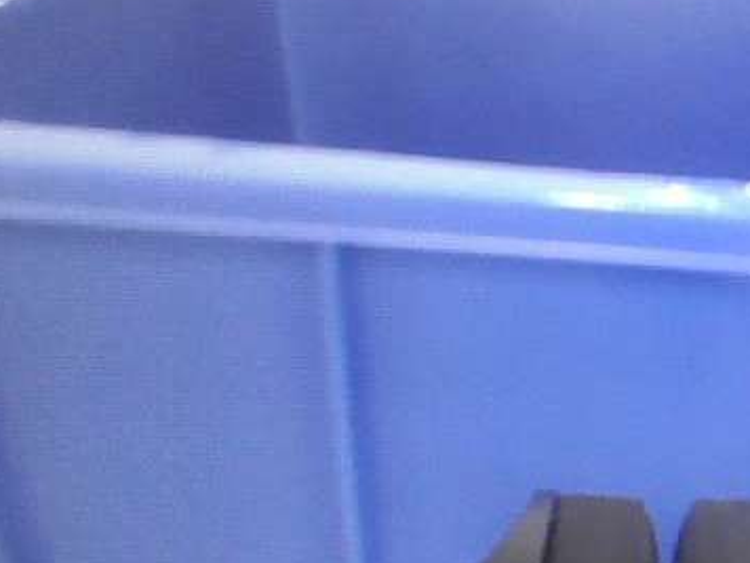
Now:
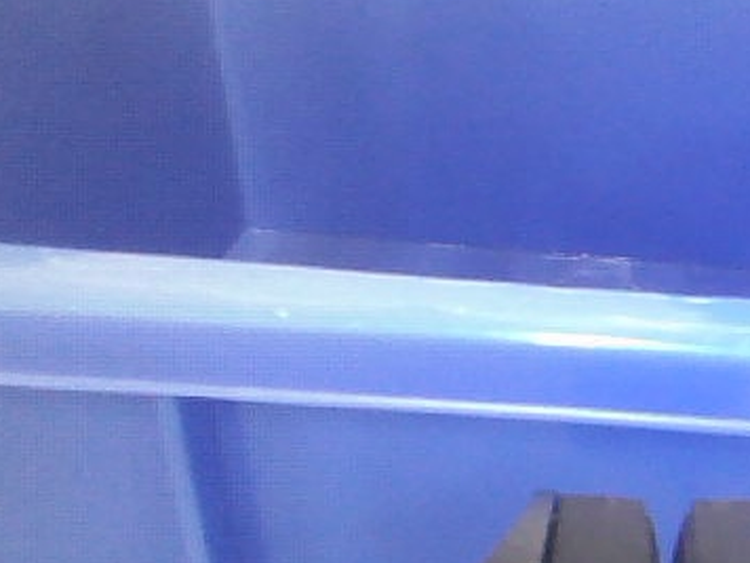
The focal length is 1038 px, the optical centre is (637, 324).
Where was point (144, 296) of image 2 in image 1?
[287, 176]
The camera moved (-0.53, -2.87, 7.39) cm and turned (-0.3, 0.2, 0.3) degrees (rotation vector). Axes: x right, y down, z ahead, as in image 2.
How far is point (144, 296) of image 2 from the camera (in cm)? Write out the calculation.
Same point in image 1: (287, 176)
Lens distortion: small
Corrected for the turn = (287, 176) rotated by (0.3, -0.2, -0.3) degrees = (282, 172)
Parallax in x = 282 − 144 = 138 px
Pixels from centre = 282 − 637 = -355 px
Depth = (focal length × move right − pixels from centre × move ahead) ÷ parallax = (1038 × (-0.53) − (-355) × 7.39) ÷ 138 = (-550.14 − (-2623.45)) ÷ 138 = 2073.31 ÷ 138 = 15.0 cm
